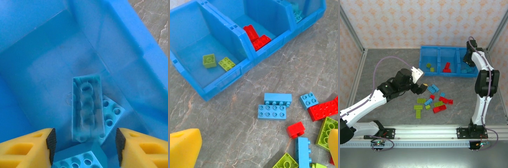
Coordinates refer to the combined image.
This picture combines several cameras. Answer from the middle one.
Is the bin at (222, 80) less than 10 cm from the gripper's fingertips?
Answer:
no
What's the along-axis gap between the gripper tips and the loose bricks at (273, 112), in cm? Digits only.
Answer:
18.7
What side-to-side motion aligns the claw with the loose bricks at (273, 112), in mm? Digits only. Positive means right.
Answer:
20
